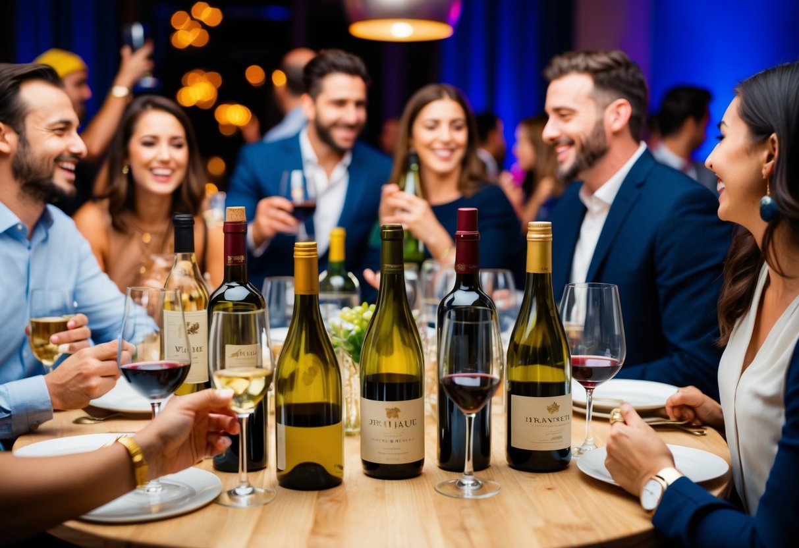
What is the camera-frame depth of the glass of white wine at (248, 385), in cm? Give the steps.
Edge pixels: (238, 311), (252, 506)
Physical size across the line of sight: about 28.0 cm
Size in pixels = sqrt((252 - 238)^2 + (506 - 311)^2) = 196 px
Focal length: about 800 px
Distance from the camera = focal length * physical size / size in pixels = 800 * 28.0 / 196 = 114.3 cm
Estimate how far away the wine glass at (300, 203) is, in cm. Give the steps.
Edge pixels: (286, 171), (313, 240)
Physical size across the line of sight: about 23.9 cm
Size in pixels = sqrt((313 - 286)^2 + (240 - 171)^2) = 74 px
Distance from the camera = focal length * physical size / size in pixels = 800 * 23.9 / 74 = 258.4 cm
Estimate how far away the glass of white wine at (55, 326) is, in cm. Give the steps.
Edge pixels: (54, 290), (48, 372)
Physical size across the line of sight: about 18.0 cm
Size in pixels = sqrt((54 - 48)^2 + (372 - 290)^2) = 82 px
Distance from the camera = focal length * physical size / size in pixels = 800 * 18.0 / 82 = 175.6 cm
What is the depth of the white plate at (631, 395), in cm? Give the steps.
Edge pixels: (571, 390), (675, 392)
Physical size across the line of sight: about 22.6 cm
Size in pixels = sqrt((675 - 571)^2 + (392 - 390)^2) = 104 px
Distance from the camera = focal length * physical size / size in pixels = 800 * 22.6 / 104 = 173.8 cm
